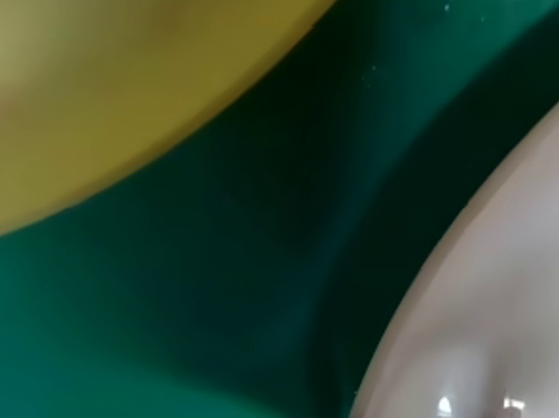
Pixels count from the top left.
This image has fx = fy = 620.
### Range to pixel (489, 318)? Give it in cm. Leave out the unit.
8.6

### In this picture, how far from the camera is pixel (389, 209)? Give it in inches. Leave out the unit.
3.5

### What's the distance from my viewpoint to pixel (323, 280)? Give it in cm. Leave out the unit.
9.3

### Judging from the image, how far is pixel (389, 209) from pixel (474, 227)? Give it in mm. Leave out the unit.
13

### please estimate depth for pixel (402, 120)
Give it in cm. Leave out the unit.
8.4

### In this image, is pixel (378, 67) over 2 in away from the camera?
yes

